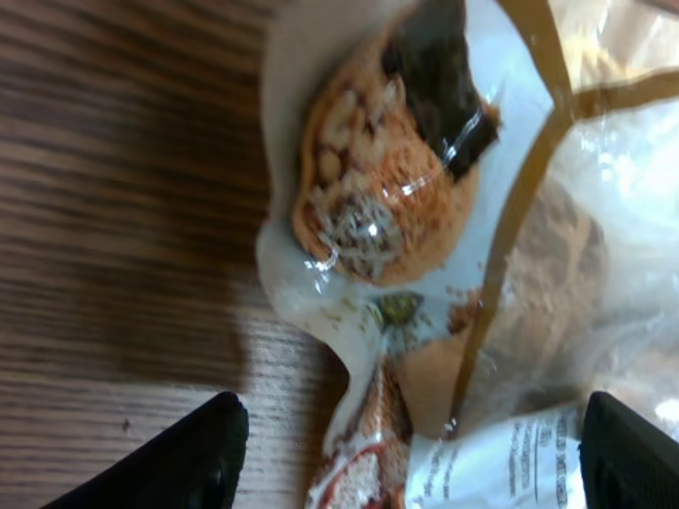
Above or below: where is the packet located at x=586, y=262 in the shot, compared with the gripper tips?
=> above
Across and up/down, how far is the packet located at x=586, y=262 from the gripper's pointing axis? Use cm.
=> 3.7 centimetres right, 3.0 centimetres up
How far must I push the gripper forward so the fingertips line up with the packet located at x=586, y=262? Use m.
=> 0.012 metres
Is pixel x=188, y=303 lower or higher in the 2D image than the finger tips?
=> higher
